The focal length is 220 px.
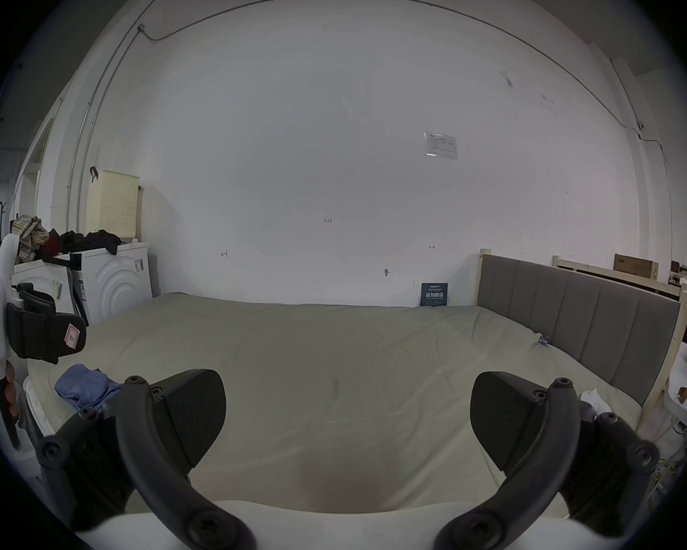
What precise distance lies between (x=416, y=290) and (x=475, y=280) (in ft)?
1.35

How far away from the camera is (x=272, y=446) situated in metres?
0.32

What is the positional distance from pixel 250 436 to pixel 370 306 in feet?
3.07

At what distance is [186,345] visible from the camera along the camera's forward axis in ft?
2.04

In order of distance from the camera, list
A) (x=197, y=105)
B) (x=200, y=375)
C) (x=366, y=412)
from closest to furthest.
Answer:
(x=200, y=375), (x=366, y=412), (x=197, y=105)

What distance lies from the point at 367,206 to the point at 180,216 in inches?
48.73

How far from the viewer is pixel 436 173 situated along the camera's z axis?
3.747 feet

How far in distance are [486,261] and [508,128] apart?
41.54 inches

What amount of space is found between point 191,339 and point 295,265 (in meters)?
0.70

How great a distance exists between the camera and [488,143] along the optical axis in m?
1.09

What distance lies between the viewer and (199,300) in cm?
110.4

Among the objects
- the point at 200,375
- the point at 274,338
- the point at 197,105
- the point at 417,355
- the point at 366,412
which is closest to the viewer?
the point at 200,375

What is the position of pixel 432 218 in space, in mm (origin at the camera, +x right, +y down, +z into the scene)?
(520, -329, 1189)

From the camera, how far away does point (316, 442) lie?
0.35m

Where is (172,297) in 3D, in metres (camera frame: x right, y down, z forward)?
(-1.059, 0.144, 1.097)

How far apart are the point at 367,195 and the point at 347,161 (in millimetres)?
228

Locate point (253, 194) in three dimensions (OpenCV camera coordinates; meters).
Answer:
(-0.530, -0.467, 1.169)

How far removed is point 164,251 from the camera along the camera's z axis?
1.23 metres

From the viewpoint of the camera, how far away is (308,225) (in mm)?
1199

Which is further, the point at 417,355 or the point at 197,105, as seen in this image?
the point at 197,105

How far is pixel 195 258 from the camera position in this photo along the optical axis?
1.23 m

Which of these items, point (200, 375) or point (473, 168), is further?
point (473, 168)
